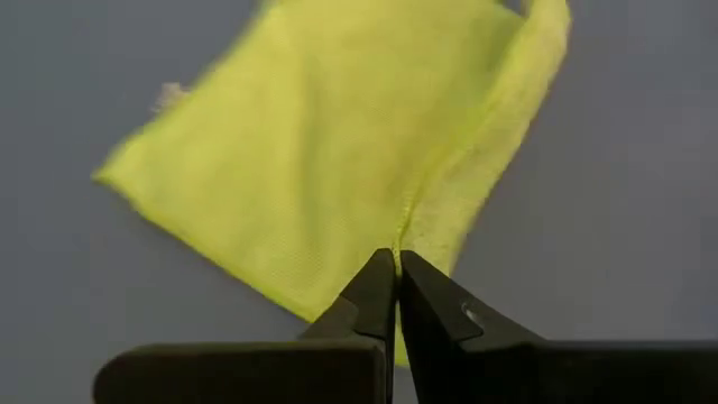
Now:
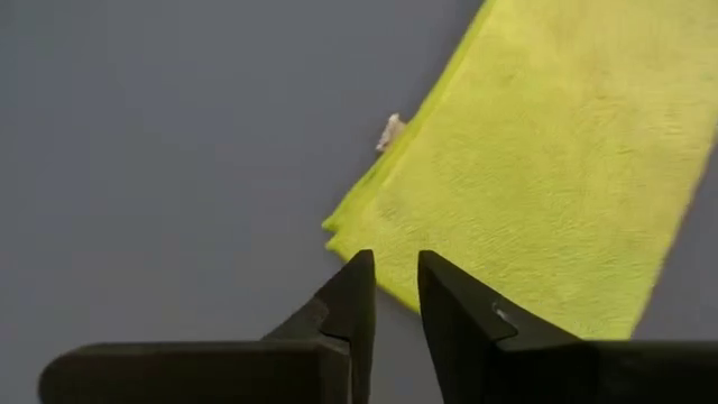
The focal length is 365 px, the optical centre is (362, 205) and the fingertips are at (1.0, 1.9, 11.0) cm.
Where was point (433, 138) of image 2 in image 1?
[212, 103]
